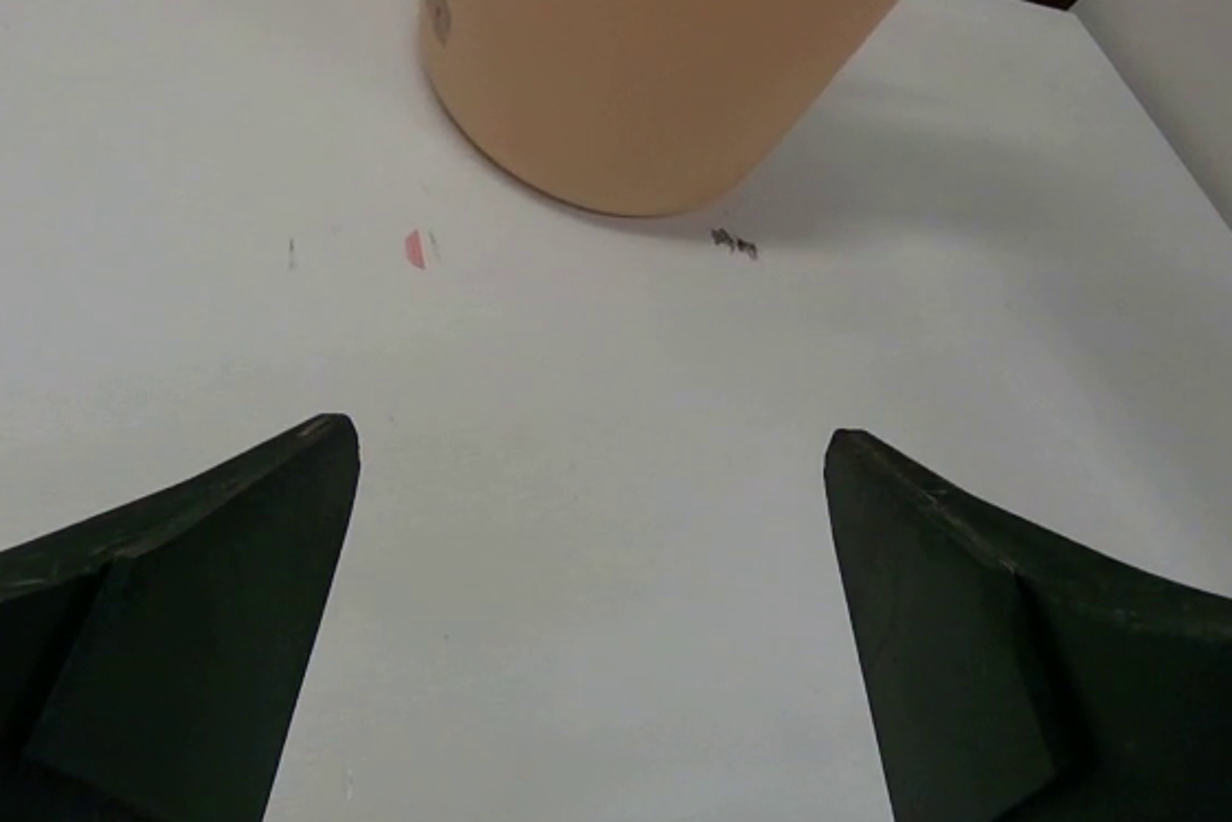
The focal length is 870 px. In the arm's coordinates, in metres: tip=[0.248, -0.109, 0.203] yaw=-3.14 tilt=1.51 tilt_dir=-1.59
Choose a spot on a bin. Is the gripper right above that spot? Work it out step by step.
Bin: at (666, 9)
Where the gripper would land: (379, 695)
Gap right in the picture ≈ 0.044 m
Gap up in the picture ≈ 0.227 m
Picture right, in the arm's axes = (cos(yaw), sin(yaw)) = (cos(-3.14), sin(-3.14)) = (-1.000, -0.002)
Picture up, in the arm's axes = (-sin(yaw), cos(yaw)) = (0.002, -1.000)
Move = gap right × picture right + gap up × picture up = 0.044 × (-1.000, -0.002) + 0.227 × (0.002, -1.000) = (-0.044, -0.227) m
Goal = tip + move = (0.248, -0.109) + (-0.044, -0.227) = (0.204, -0.336) m
Length of the move = √((-0.044)² + (-0.227)²) = 0.231 m
Lined up (within 0.02 m)? 0.231 ≥ 0.02, so no
